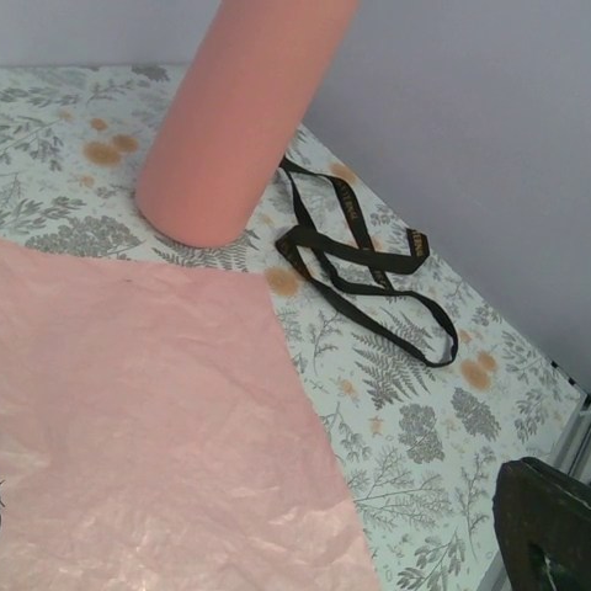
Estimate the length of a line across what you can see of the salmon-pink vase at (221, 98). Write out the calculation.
Real size ~ 10.5 cm
Edge pixels: (183, 79), (293, 134)
Apparent size = sqrt((293 - 183)**2 + (134 - 79)**2) = 123 px
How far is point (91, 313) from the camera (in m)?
0.44
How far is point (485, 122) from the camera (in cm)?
72.8
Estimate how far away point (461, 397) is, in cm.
57.1
